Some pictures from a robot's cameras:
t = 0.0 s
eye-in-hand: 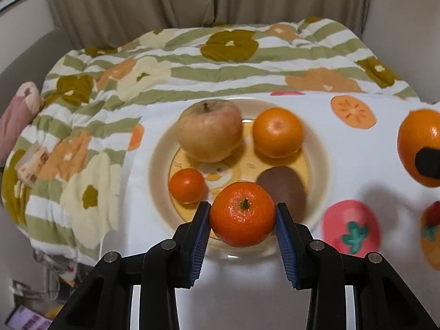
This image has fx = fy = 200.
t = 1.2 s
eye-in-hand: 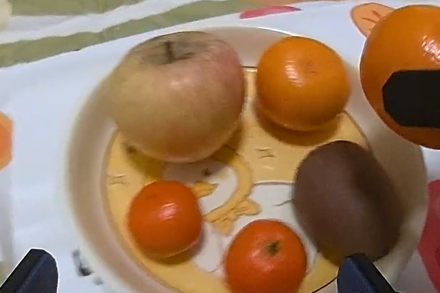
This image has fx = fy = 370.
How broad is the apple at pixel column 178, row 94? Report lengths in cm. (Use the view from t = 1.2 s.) 6.8 centimeters
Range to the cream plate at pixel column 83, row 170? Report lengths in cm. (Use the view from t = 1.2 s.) 18.9 centimeters
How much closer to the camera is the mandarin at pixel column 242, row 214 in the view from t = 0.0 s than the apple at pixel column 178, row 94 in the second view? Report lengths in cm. 6.2 centimeters
